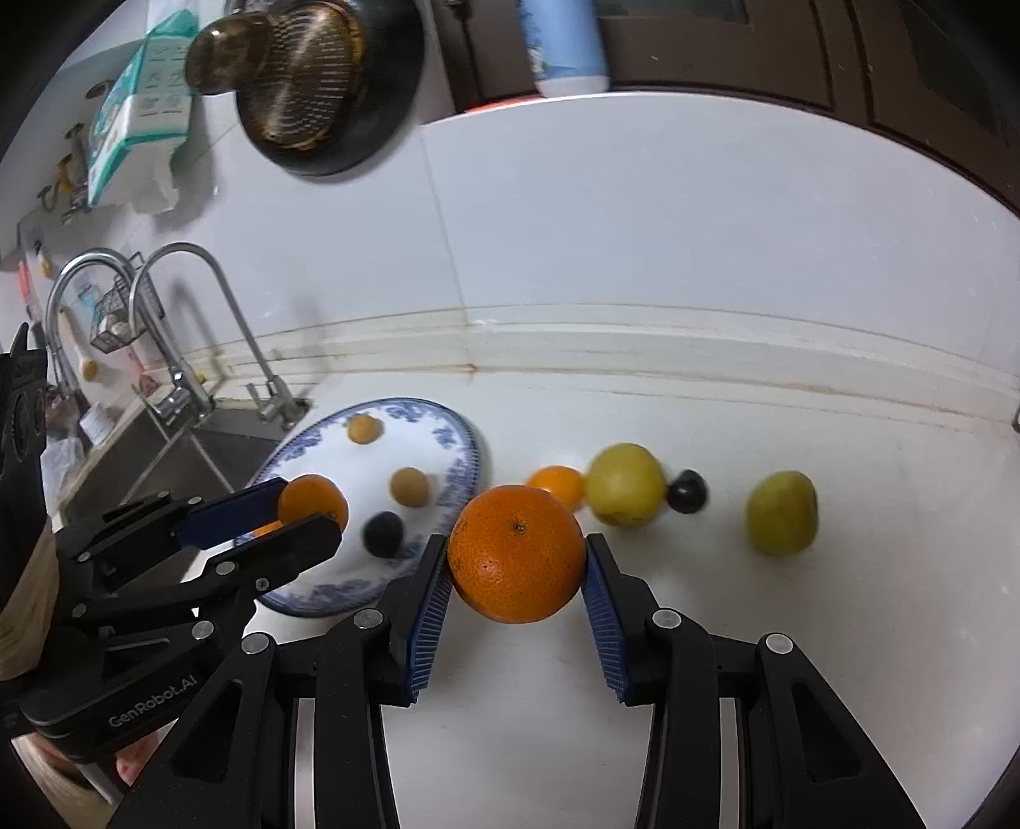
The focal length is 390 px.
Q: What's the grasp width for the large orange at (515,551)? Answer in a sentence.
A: The width of the large orange at (515,551) is 3.9 centimeters.
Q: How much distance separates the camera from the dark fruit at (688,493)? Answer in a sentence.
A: The z-distance from the camera to the dark fruit at (688,493) is 21.8 centimeters.
